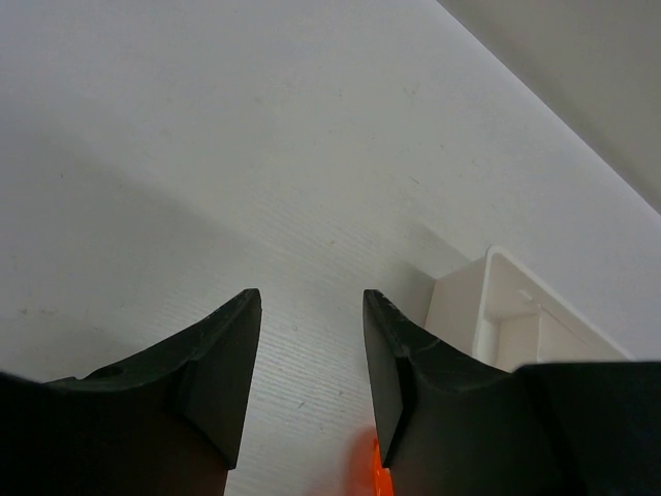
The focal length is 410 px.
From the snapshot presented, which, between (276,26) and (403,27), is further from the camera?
(403,27)

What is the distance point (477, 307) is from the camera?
255 millimetres

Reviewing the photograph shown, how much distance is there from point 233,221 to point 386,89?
8.34 inches

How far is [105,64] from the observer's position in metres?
0.237

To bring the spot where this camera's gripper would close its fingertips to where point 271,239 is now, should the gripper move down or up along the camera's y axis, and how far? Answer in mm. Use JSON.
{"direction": "up", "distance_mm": 26}

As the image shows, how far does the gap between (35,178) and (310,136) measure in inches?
6.92

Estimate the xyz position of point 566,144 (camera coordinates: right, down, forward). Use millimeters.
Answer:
(321, -151, 550)

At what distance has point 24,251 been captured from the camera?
0.188m

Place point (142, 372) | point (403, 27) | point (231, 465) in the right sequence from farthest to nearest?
point (403, 27)
point (231, 465)
point (142, 372)

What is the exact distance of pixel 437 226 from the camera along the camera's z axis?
35.1 centimetres

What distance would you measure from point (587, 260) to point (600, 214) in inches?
4.12

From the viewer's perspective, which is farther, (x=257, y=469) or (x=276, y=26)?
(x=276, y=26)

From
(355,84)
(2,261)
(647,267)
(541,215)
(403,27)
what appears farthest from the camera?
(647,267)

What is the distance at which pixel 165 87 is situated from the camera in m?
0.253

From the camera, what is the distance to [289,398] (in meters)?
0.235

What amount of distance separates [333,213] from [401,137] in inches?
4.62

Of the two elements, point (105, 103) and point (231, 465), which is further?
point (105, 103)

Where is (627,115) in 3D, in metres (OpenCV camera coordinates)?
(0.419, -0.197, 0.568)

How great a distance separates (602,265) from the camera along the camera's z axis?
0.498 meters

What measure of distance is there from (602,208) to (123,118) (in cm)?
58.6

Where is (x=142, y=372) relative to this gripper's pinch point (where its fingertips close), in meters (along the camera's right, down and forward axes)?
(-0.029, 0.005, -0.076)

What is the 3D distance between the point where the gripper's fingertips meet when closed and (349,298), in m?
0.131

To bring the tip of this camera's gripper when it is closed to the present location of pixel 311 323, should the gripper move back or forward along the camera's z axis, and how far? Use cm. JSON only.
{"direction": "forward", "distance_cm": 10.8}

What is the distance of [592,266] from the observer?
1.582ft

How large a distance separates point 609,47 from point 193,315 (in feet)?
1.917

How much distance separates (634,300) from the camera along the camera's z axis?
517 millimetres

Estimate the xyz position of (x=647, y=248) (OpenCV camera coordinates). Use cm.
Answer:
(46.6, -0.8, 59.3)
